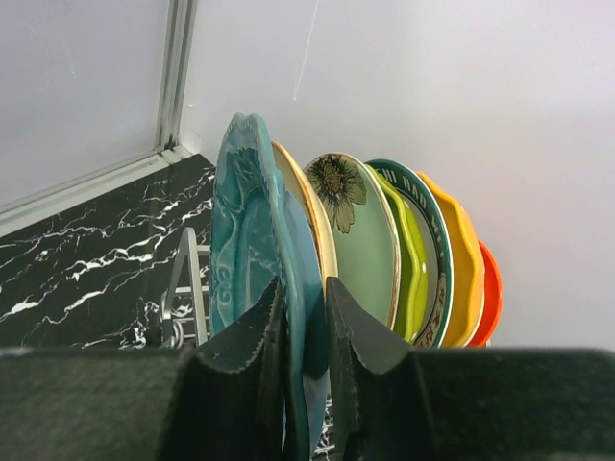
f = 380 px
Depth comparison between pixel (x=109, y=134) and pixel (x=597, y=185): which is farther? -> pixel (x=109, y=134)
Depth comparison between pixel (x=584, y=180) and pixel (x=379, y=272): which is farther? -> pixel (x=584, y=180)
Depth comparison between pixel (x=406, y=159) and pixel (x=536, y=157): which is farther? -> pixel (x=406, y=159)
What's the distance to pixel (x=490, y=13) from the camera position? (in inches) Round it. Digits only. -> 15
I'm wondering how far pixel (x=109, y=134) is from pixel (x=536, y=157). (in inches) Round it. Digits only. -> 26
